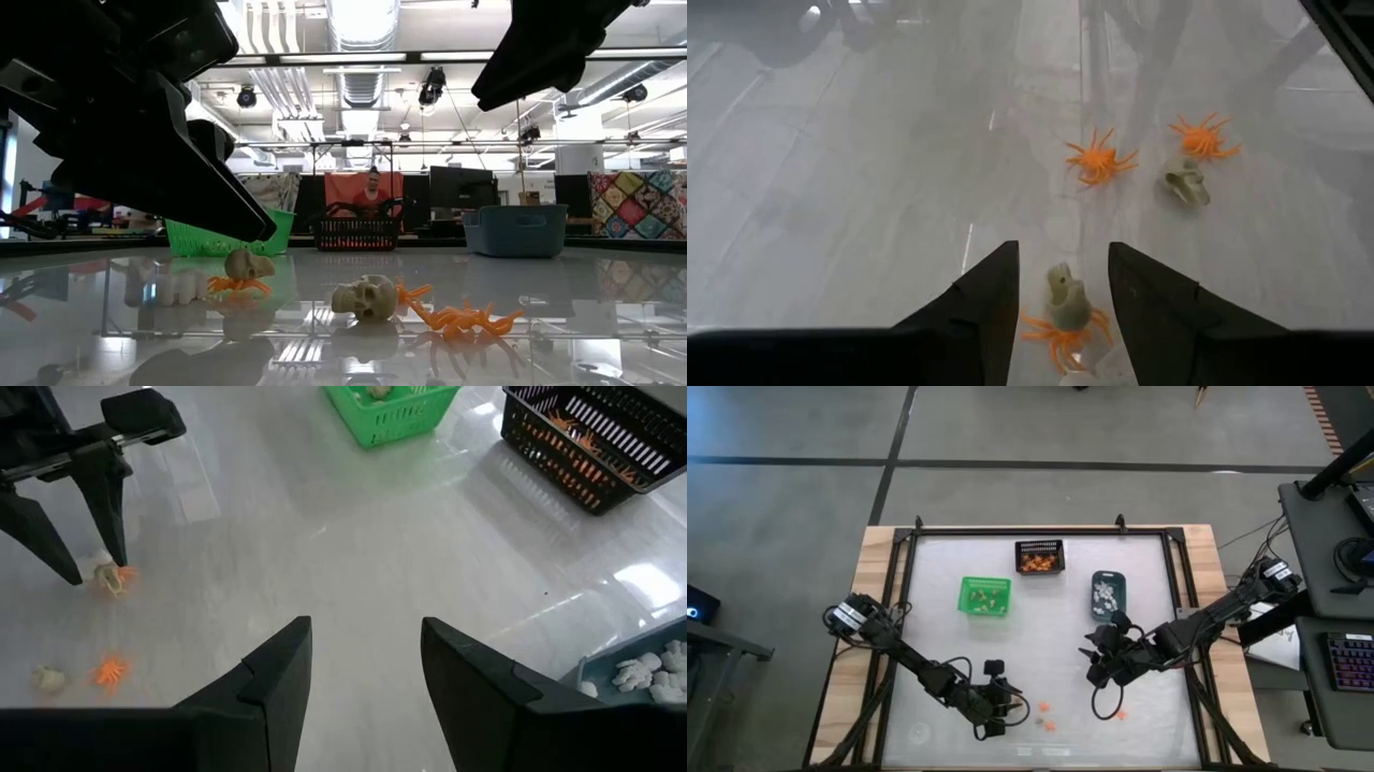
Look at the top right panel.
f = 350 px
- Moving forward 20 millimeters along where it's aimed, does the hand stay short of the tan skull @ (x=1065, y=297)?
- no
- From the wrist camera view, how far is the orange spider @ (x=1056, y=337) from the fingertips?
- Roughly 3.3 centimeters.
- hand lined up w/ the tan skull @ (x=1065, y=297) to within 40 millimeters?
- yes
